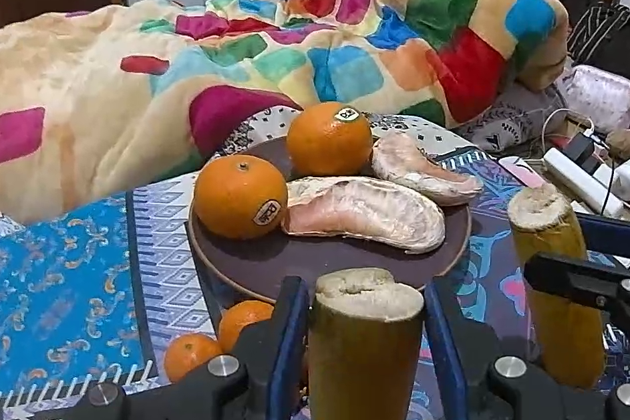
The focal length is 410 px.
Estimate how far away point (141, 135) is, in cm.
43.8
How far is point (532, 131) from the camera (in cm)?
77.2
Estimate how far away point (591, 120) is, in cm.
89.3
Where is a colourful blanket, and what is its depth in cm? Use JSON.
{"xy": [61, 111], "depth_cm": 43.4}
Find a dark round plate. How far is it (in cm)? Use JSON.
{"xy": [250, 265], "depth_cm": 24.5}
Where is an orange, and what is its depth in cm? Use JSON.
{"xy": [239, 192], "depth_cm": 24.1}
